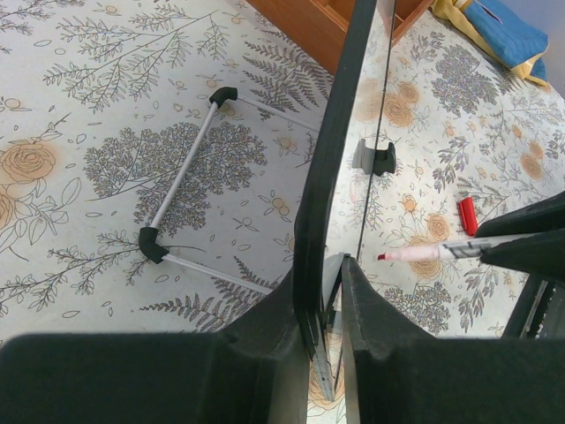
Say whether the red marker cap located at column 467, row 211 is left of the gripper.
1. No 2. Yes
1. No
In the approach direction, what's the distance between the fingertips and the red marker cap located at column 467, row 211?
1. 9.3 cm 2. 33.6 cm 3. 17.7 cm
3. 17.7 cm
